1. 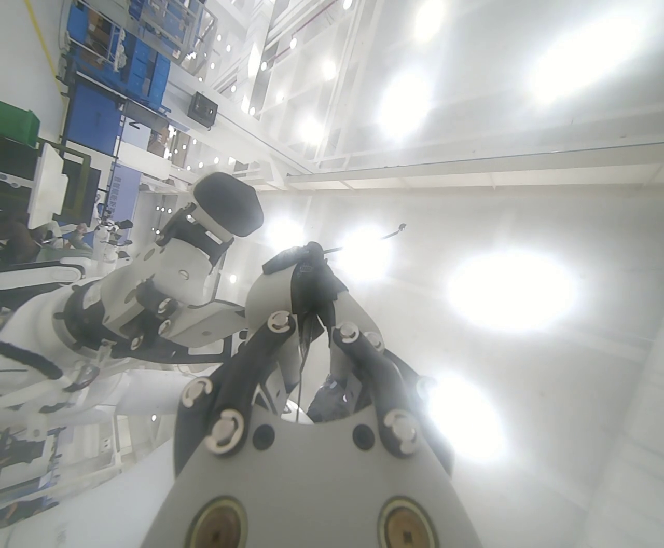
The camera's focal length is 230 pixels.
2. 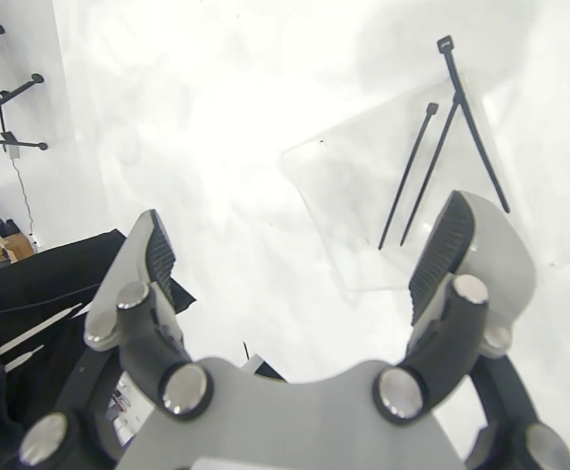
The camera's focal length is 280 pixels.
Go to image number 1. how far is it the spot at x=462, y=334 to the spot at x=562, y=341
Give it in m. approx. 0.61 meters
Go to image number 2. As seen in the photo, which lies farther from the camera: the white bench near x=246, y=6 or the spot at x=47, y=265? the spot at x=47, y=265
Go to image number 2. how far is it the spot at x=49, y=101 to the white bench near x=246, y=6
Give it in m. approx. 2.53 meters
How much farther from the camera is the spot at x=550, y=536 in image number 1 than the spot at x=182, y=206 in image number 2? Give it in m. 1.13 meters
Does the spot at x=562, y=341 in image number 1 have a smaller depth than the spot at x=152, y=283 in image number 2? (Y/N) N
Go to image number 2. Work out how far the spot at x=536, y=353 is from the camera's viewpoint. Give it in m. approx. 0.17 meters
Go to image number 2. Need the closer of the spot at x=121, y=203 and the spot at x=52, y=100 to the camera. the spot at x=121, y=203
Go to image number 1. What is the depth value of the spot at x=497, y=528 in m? approx. 1.60 meters
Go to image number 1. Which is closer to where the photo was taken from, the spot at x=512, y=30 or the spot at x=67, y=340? the spot at x=67, y=340
